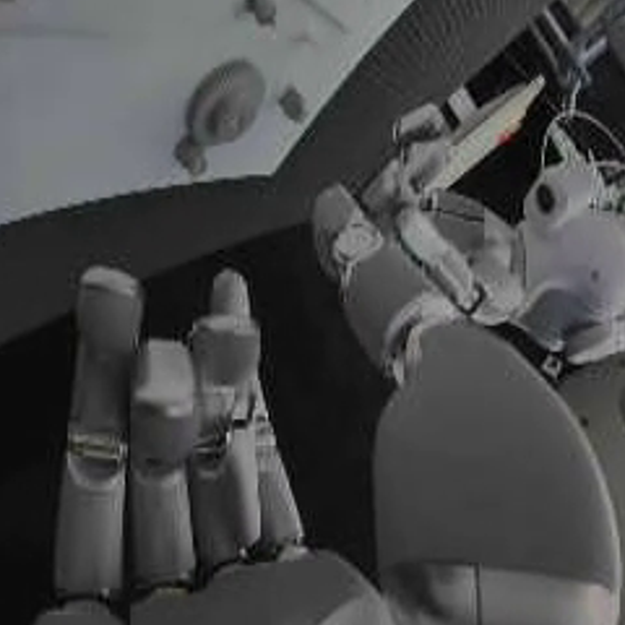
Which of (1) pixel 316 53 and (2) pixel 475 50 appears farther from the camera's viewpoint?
(2) pixel 475 50

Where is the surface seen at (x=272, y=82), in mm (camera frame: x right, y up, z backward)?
(-32, 149, -260)

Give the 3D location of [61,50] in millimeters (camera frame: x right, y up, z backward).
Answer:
(-111, 97, -118)

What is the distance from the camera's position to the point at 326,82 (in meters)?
0.314

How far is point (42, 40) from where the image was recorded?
107 mm

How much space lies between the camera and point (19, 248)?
0.618 feet

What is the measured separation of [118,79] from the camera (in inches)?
6.18

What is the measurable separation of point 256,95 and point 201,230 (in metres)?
0.199

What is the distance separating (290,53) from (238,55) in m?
0.051

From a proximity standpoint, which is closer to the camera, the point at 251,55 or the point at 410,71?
the point at 251,55

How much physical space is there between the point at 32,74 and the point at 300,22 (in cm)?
17.4

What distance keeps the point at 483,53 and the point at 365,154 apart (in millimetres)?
262

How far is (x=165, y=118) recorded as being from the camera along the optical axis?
0.210 m

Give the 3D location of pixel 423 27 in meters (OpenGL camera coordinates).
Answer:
(0.122, 0.256, -0.335)

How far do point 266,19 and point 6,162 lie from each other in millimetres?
154

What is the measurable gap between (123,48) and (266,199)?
13.10 inches

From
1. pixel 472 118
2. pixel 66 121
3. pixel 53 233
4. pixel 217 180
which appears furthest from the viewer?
pixel 472 118

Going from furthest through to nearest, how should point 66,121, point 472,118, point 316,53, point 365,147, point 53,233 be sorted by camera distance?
point 472,118 → point 365,147 → point 316,53 → point 53,233 → point 66,121

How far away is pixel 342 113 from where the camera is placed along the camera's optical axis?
1.328ft

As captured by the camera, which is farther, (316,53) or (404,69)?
(404,69)

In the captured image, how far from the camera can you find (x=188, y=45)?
17.4 cm

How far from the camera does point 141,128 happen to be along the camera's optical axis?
20.2 cm

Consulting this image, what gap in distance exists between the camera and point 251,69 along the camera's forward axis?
8.65 inches
